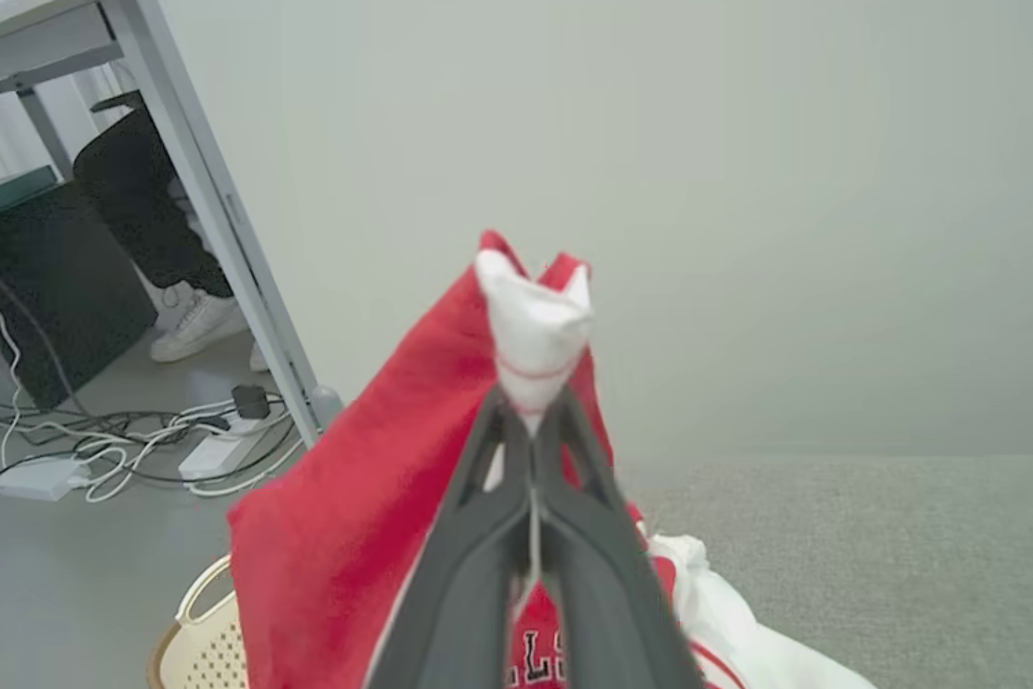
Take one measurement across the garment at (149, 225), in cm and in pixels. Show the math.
Physical span ≈ 38.2 cm
Endpoints: (105, 130), (176, 282)
Span in the image = √((176 − 105)² + (282 − 130)²) = 168 px
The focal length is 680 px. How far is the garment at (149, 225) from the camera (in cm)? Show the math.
Distance = focal length × physical span / span in the image = 680 × 38.2 / 168 = 154.6 cm
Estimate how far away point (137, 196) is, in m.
1.572
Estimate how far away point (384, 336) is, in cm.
80.8
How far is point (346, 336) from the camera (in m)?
0.826
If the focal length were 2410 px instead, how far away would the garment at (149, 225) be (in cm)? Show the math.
Distance = focal length × physical span / span in the image = 2410 × 38.2 / 168 = 548.0 cm
